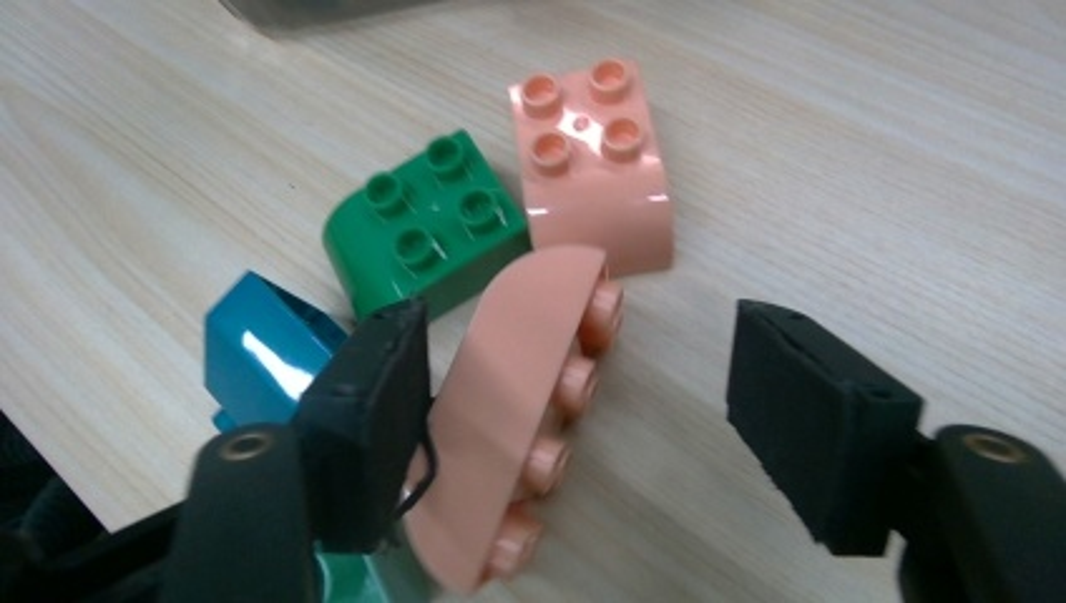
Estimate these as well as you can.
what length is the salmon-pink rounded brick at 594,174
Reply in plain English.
A ruler laid along the salmon-pink rounded brick at 594,174 would read about 4.8 centimetres.
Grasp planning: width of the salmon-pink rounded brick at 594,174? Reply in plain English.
Edge to edge, the salmon-pink rounded brick at 594,174 spans 3.1 centimetres.
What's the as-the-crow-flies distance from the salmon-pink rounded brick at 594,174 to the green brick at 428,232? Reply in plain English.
The distance of the salmon-pink rounded brick at 594,174 from the green brick at 428,232 is about 3.9 centimetres.
